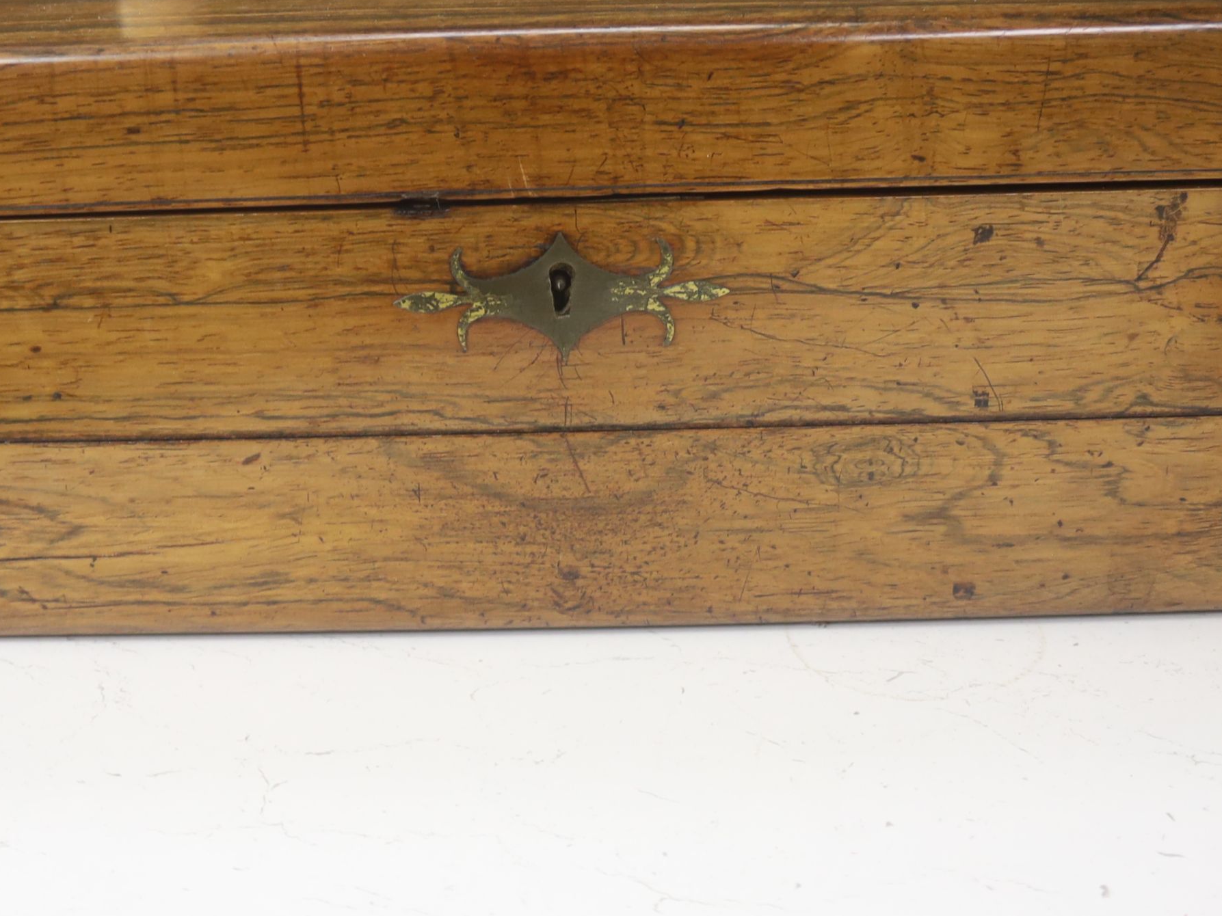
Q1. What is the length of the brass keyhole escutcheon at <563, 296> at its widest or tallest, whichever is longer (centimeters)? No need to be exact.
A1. ~8 cm

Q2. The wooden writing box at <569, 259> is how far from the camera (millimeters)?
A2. ~639 mm

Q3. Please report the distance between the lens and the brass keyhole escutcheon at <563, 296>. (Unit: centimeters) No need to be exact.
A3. ~64 cm

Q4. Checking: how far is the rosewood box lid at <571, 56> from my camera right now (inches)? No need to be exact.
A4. ~24 in

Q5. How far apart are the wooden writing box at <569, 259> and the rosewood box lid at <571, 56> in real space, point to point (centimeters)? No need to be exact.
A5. ~5 cm

